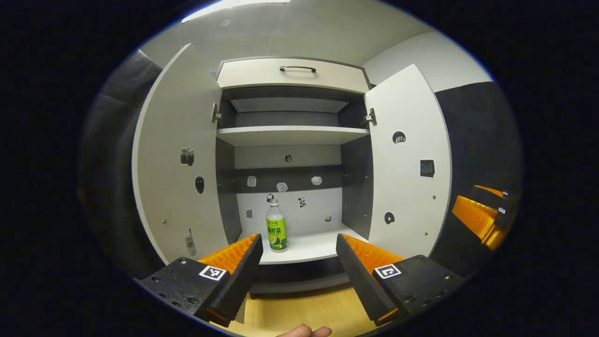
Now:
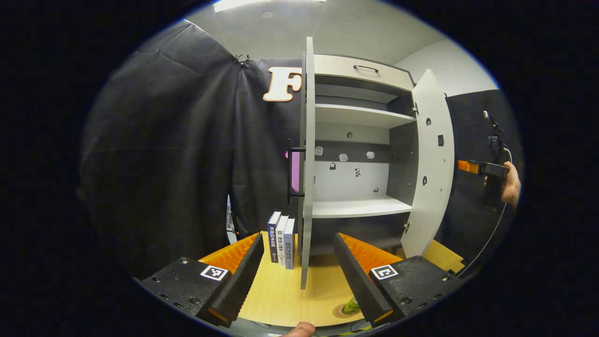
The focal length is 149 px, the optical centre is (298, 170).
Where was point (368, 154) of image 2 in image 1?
[313, 180]
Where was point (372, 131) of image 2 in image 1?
[318, 150]
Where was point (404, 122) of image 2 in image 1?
[356, 137]
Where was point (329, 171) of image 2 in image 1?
[267, 203]
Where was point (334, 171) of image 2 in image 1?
[272, 203]
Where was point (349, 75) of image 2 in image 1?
[273, 81]
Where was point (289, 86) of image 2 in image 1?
hidden
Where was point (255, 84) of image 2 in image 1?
hidden
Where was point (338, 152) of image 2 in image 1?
[275, 181]
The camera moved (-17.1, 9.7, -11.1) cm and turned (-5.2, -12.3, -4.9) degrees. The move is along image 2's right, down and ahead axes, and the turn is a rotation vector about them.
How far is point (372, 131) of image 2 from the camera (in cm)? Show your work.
Match in image 1: (318, 150)
Lens distortion: too large to triangulate
Depth ≈ 72.5 cm
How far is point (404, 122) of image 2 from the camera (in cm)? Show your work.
Match in image 1: (356, 137)
Lens distortion: too large to triangulate
Depth ≈ 53.3 cm
